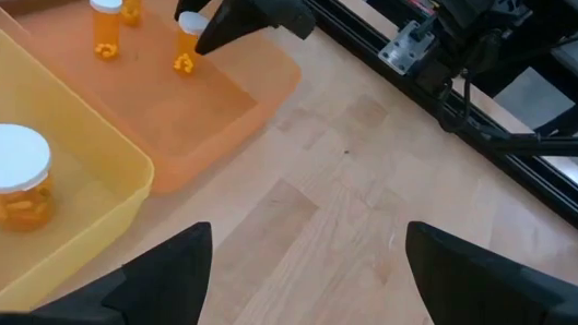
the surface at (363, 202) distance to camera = 0.380 m
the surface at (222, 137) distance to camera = 0.289 m
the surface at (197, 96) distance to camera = 0.374 m
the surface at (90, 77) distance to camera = 0.333 m
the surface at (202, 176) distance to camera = 0.320 m
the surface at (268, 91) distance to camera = 0.389 m
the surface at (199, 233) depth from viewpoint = 0.095 m
